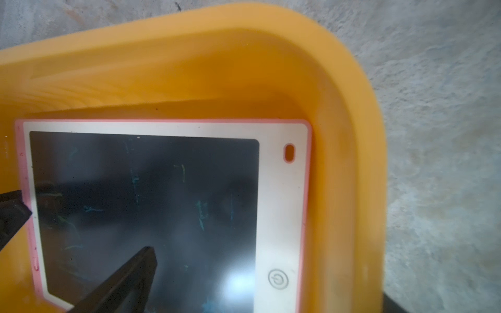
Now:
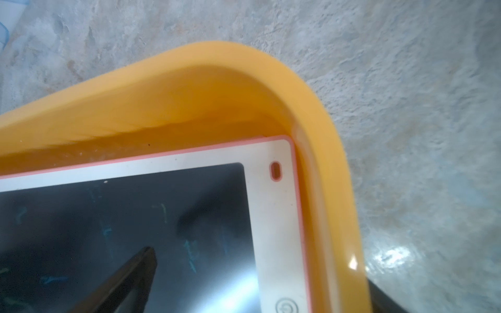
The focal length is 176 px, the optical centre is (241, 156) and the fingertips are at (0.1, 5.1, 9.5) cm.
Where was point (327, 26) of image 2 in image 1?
[424, 5]
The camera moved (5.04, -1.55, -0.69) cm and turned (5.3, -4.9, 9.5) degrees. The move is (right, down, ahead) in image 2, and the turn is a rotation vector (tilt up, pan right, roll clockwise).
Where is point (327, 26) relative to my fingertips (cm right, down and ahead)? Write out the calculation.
In image 1: (424, 5)
Lens distortion: small
With the camera's turn undone = (424, 5) rotated by (-5.3, 4.9, -9.5) degrees = (413, -9)
Disparity in x = 413 − 327 = 86 px
Pixels from centre = 413 − 241 = 172 px
Depth = (focal length × move right − pixels from centre × move ahead) / disparity = (176 × 5.04 − 172 × (-0.69)) / 86 = (887.04 − (-118.68)) / 86 = 1005.72 / 86 = 11.7 cm
Right of the camera ≈ 5.8 cm
Down from the camera ≈ -8.1 cm
Offset = (right, down, depth) − fingertips = (5.8, -8.1, 11.7) − (0.1, 5.1, 9.5) = (5.7, -13.2, 2.2) cm
Is that point where the fingertips would close? no
